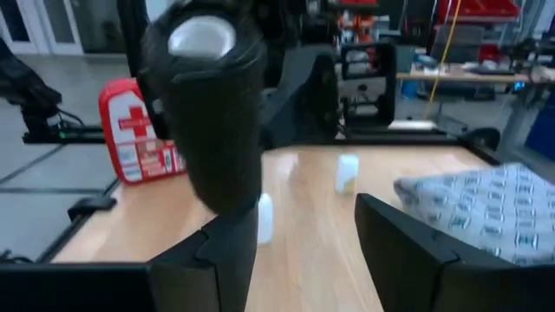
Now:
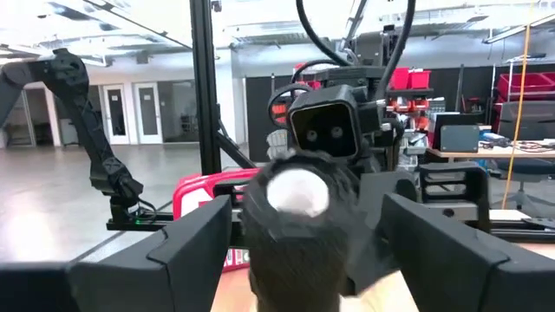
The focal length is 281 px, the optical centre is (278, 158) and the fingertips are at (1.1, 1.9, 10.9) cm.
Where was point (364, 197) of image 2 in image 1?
[286, 73]
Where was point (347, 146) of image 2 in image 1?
[274, 29]
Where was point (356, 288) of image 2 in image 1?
[275, 142]
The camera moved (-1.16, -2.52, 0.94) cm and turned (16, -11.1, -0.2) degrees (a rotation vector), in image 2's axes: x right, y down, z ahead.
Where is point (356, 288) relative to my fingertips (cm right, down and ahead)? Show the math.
Same point in image 1: (275, 142)
Lens distortion: small
Corrected for the turn = (275, 142) rotated by (-16, 11.1, 0.2) degrees = (331, 222)
Shift in y = 222 - 288 = -66 px
Pixels from centre = 222 - 158 = 64 px
Depth = (focal length * move down - pixels from centre * move ahead) / shift = (281 * (-2.52) - 64 * 0.94) / (-66) = (-708.12 - 60.16) / (-66) = -768.28 / (-66) = 11.6 cm
Right of the camera = (x - centre x) * depth / focal length = (356 - 278) * 11.6 / 281 = 3.2 cm
Down from the camera = (y - centre y) * depth / focal length = (288 - 158) * 11.6 / 281 = 5.4 cm
From the fingertips = (right, down, depth) - fingertips = (3.2, 5.4, 11.6) - (1.1, 1.9, 10.9) = (2.1, 3.5, 0.7) cm
Between the fingers? no
